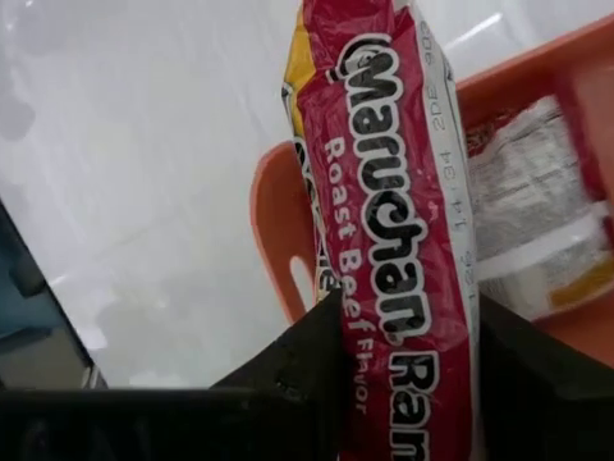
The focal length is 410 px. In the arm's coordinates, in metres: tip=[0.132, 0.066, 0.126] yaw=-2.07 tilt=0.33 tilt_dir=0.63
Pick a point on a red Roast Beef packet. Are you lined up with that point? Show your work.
Red Roast Beef packet: pixel (385, 256)
Going straight down, the gripper lands at: (393, 303)
Gap right in the image ≈ 0.005 m
Gap up in the image ≈ 0.021 m
Image right, in the arm's axes = (cos(yaw), sin(yaw)) = (cos(-2.07), sin(-2.07)) = (-0.479, -0.878)
Image up, in the arm's axes = (-sin(yaw), cos(yaw)) = (0.878, -0.479)
Move = gap right × image right + gap up × image up = 0.005 × (-0.479, -0.878) + 0.021 × (0.878, -0.479) = (0.016, -0.014) m
Goal = tip + move = (0.132, 0.066) + (0.016, -0.014) = (0.148, 0.052) m
Length of the move = √(0.016² + (-0.014)²) = 0.021 m
Lined up (within 0.02 m)? 0.021 ≥ 0.02, so no
